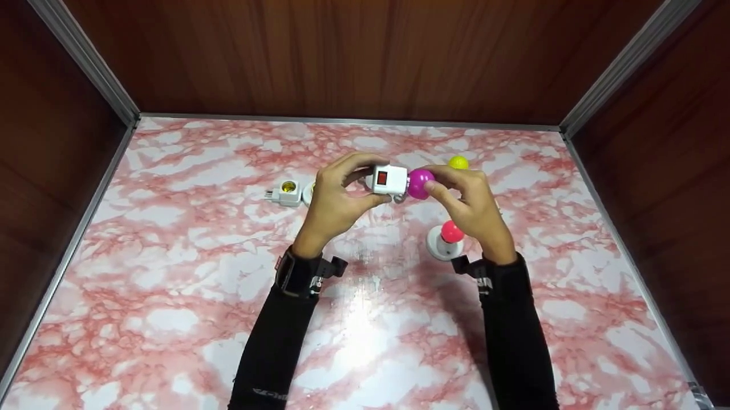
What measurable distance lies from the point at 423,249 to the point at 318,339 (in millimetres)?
267

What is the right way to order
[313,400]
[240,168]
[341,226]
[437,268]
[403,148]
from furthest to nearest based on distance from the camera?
1. [403,148]
2. [240,168]
3. [437,268]
4. [313,400]
5. [341,226]

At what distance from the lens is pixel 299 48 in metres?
0.66

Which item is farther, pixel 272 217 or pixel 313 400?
pixel 272 217

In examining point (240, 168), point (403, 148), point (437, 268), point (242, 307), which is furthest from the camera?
point (403, 148)

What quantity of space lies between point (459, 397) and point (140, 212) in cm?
69.1

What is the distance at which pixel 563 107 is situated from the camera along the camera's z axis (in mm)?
822

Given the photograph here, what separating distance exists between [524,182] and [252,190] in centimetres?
64.0

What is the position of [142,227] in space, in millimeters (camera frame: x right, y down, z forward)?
(-432, 40, 598)

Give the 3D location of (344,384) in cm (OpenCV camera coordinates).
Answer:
(-2.4, 28.5, 48.5)

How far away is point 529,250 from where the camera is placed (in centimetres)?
63.5

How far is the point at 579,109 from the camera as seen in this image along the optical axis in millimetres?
814

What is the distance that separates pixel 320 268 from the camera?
16.48 inches

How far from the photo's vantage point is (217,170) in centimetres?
68.0

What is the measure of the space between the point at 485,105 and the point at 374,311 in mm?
623

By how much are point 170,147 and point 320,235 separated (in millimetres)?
530

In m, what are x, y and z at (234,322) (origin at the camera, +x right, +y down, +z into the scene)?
(-0.218, 0.199, 0.522)

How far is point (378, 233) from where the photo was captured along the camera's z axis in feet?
2.06

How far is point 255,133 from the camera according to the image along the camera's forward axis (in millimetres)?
748

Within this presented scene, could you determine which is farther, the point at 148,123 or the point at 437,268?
the point at 148,123

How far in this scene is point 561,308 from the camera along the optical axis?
1.887ft

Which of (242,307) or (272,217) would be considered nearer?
(242,307)

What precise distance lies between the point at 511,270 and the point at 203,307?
19.86 inches
